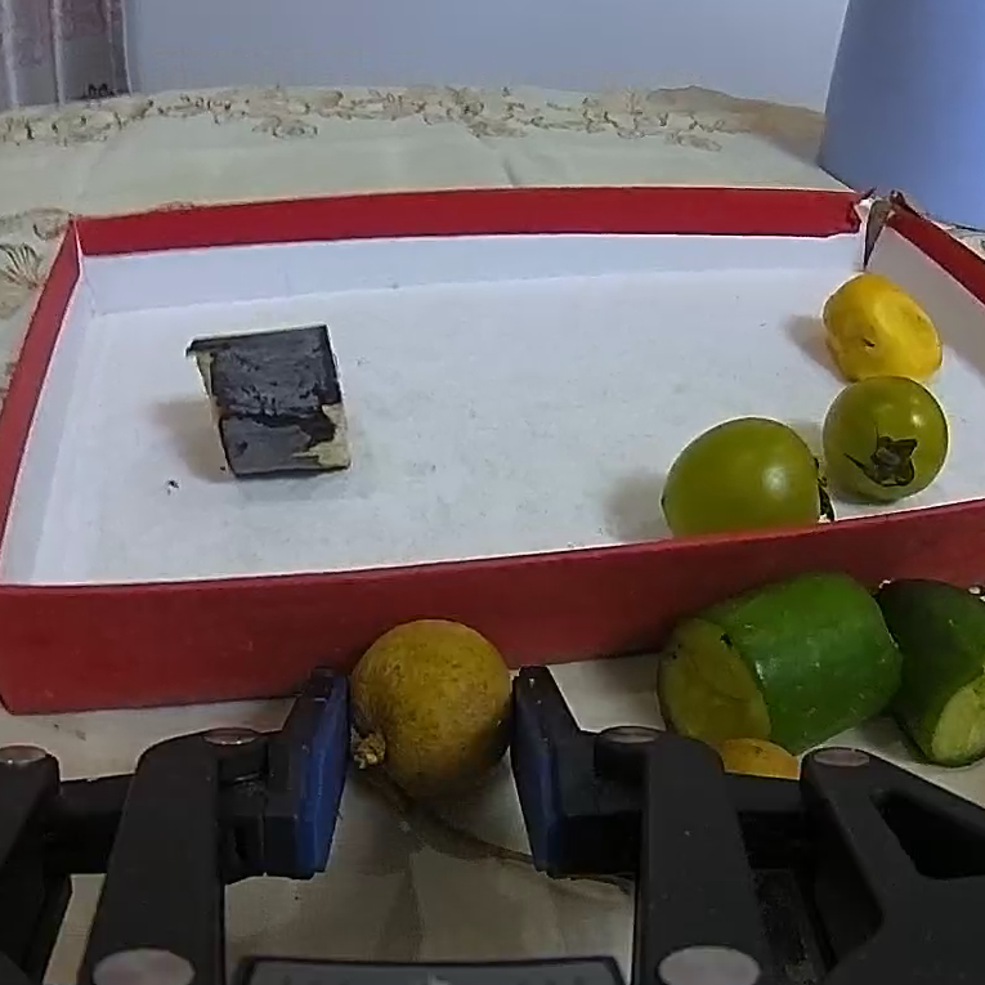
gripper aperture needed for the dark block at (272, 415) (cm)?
3 cm.

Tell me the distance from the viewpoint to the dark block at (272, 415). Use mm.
217 mm.

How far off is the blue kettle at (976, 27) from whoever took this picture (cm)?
41 cm.

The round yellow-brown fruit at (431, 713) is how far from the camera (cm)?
14 cm.

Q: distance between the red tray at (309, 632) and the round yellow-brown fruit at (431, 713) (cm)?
4 cm.

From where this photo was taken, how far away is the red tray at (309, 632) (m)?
0.17 m.

